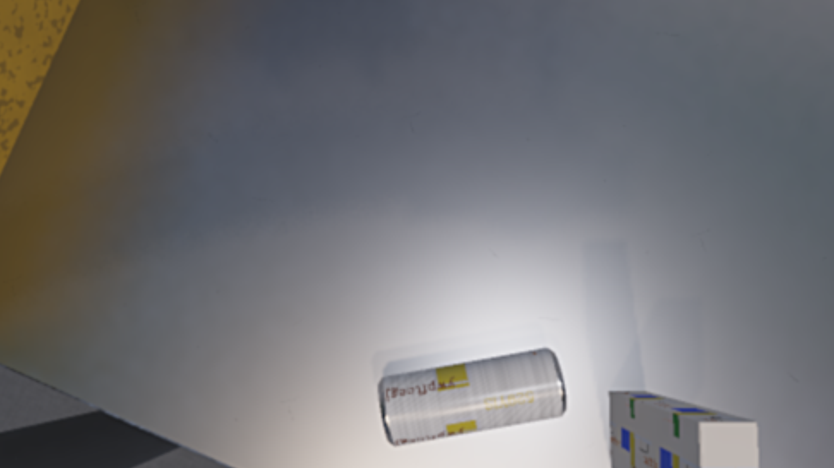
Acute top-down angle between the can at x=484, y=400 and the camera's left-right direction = 10 deg
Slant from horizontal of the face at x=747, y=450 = 1 deg
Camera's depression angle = 82 deg
